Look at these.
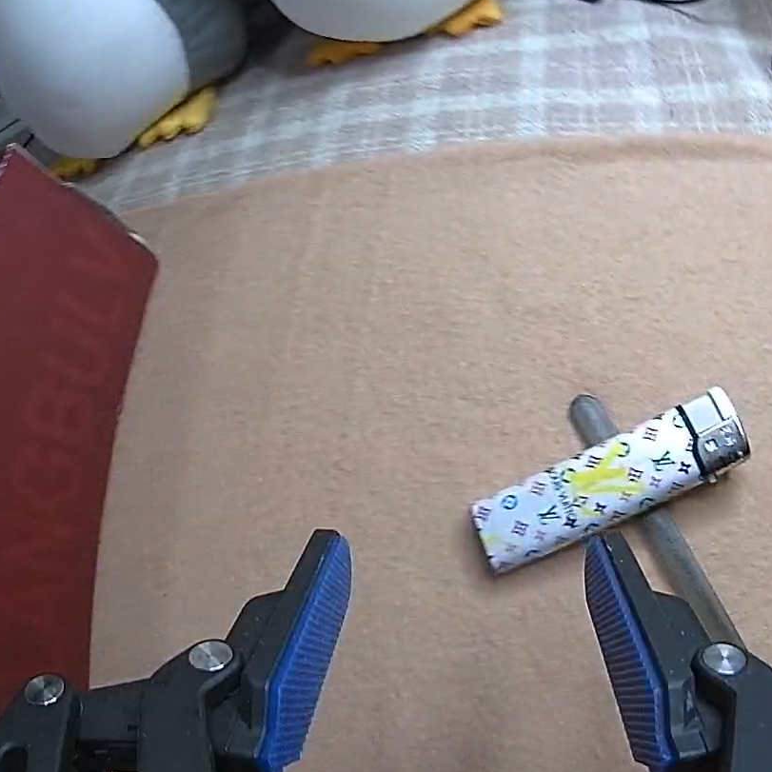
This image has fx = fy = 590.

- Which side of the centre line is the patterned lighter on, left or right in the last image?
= right
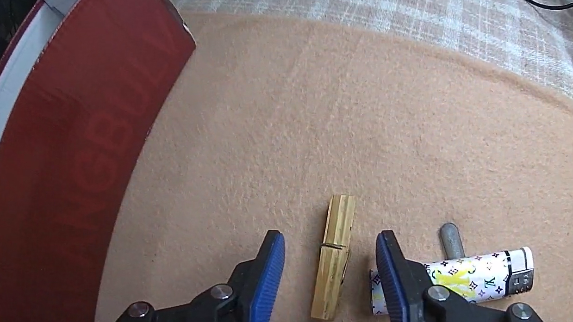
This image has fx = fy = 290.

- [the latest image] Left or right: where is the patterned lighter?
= right
